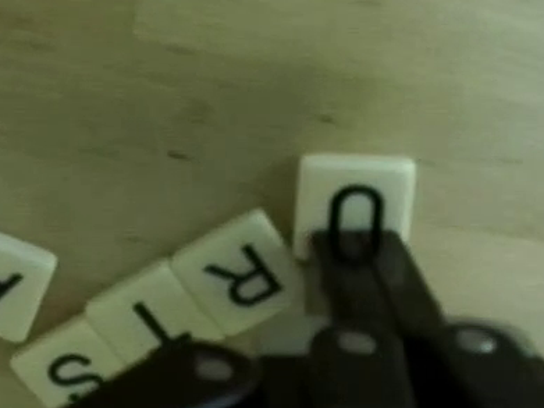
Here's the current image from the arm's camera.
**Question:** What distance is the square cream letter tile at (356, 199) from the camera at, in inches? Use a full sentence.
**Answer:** The camera sees the square cream letter tile at (356, 199) at a depth of 6.7 in.

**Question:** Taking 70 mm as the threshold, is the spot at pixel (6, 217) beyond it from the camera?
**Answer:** Yes.

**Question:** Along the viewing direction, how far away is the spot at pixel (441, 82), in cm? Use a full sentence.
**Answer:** The distance from the camera to the spot at pixel (441, 82) is 16.4 cm.

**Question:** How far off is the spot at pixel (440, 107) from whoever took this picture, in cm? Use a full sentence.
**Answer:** The depth of the spot at pixel (440, 107) is 16.6 cm.

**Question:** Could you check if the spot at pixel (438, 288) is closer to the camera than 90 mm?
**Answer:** No.

